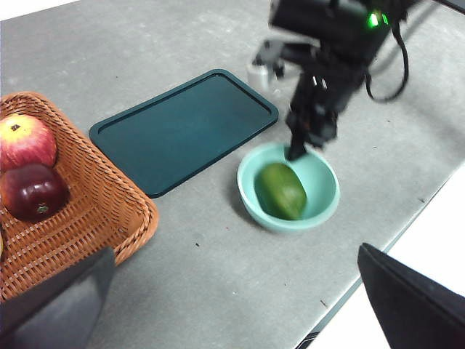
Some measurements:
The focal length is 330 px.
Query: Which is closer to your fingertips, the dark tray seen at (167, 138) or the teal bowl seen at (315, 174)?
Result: the teal bowl
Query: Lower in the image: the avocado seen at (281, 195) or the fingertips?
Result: the fingertips
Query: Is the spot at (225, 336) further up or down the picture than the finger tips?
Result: down
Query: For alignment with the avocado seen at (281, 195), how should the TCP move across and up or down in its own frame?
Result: right by 2.0 inches / down by 3.7 inches
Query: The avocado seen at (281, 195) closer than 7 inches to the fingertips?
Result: no
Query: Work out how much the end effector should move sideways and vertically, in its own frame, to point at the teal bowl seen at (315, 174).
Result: right by 3.9 inches / down by 3.0 inches
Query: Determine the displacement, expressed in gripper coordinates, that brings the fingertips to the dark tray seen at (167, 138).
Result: left by 4.2 inches / down by 2.0 inches / forward by 14.8 inches
